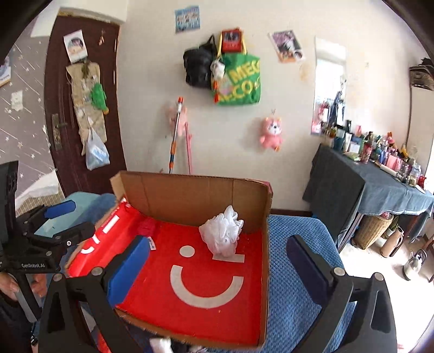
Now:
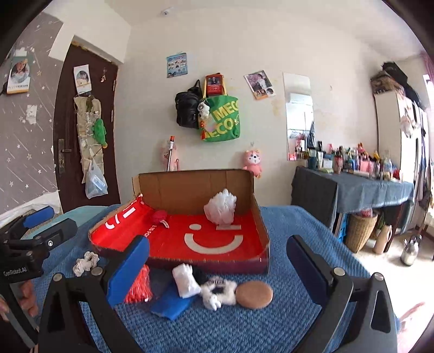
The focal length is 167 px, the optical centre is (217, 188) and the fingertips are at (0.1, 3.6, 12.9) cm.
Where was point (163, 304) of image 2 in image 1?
out of view
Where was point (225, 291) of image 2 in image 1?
out of view
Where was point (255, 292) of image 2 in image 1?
out of view
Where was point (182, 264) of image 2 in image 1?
[158, 338]
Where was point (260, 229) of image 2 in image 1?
[264, 288]
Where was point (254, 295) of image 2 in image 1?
out of view
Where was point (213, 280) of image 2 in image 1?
[194, 351]
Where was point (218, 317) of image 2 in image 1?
out of view
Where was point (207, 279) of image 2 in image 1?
[187, 351]
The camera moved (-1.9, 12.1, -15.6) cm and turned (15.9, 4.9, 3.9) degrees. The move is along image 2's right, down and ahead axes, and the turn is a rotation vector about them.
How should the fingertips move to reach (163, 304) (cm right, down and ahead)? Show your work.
Same point in image 1: out of view, so can't triangulate
Depth by eye ≈ 18.1 cm
Right of the camera ≈ -7.4 cm
Down from the camera ≈ 16.0 cm
From the fingertips = (right, down, depth) − fingertips = (-7.4, 16.0, 18.1) − (0.1, 3.6, 12.9) = (-7.5, 12.4, 5.2) cm
Between the fingers? no
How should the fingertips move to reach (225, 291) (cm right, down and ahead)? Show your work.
Same point in image 1: out of view, so can't triangulate
Depth by eye ≈ 20.9 cm
Right of the camera ≈ 1.2 cm
Down from the camera ≈ 14.9 cm
From the fingertips = (right, down, depth) − fingertips = (1.2, 14.9, 20.9) − (0.1, 3.6, 12.9) = (1.1, 11.3, 8.0) cm
Between the fingers? no
